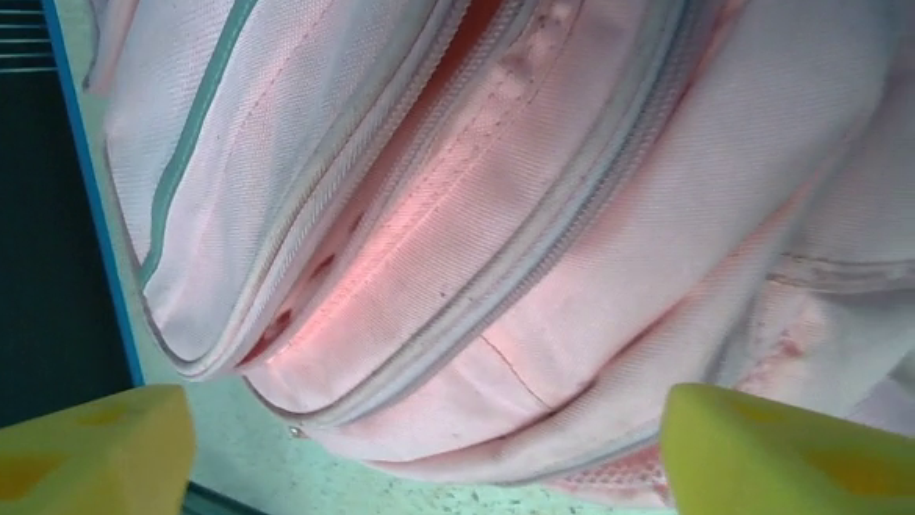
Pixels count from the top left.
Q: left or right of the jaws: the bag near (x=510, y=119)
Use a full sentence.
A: The lateral correction needed for the bag near (x=510, y=119) is to the right.
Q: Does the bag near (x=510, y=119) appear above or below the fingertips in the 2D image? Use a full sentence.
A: In the 2D image, the bag near (x=510, y=119) is above the fingertips.
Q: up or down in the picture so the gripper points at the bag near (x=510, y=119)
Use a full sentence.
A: In the wrist camera image, pointing straight at the bag near (x=510, y=119) requires the gripper to move up.
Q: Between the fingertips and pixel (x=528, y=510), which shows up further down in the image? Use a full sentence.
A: Pixel (x=528, y=510) is further down in the image.
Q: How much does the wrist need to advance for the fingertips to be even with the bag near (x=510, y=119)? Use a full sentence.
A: The axial distance from the jaws to the bag near (x=510, y=119) is 6 centimeters.
